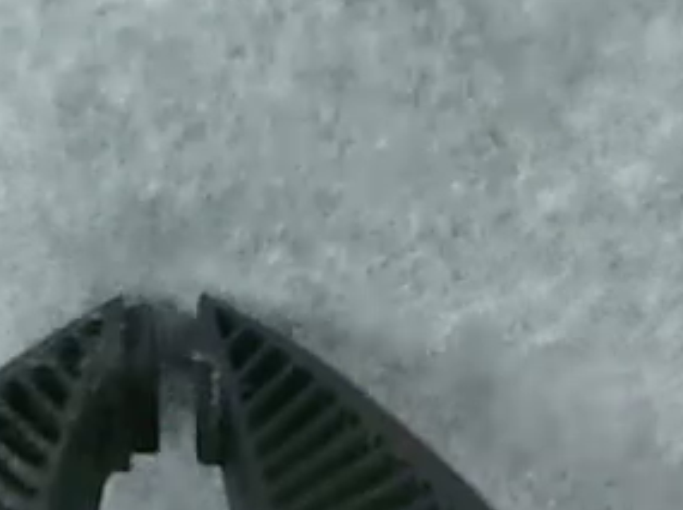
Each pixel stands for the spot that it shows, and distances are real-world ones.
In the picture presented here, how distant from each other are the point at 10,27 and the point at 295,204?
0.036m

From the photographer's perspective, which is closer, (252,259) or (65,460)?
(65,460)

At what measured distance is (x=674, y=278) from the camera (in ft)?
0.415

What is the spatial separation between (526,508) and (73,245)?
6.1cm

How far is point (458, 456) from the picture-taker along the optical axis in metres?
0.129

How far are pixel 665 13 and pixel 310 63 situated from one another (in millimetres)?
38

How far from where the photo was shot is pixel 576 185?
0.122 metres

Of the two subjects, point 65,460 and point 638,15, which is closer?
point 65,460

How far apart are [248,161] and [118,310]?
0.021 metres

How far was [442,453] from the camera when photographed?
12.9 centimetres

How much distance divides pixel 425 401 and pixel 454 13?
0.143 feet

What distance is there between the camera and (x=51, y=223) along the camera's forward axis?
11.5 centimetres

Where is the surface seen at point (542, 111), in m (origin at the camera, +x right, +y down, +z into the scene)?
(0.021, -0.015, 0.119)

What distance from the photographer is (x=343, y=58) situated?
0.114m

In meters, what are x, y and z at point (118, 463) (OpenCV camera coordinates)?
(-0.023, 0.022, 0.113)

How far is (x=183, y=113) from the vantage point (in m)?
0.113

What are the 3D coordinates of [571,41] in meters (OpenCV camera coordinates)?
(0.024, -0.023, 0.117)

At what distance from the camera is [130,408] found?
4.45 inches

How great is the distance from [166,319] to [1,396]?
0.023m

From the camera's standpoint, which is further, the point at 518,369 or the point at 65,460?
the point at 518,369

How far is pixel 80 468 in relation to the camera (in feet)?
0.332
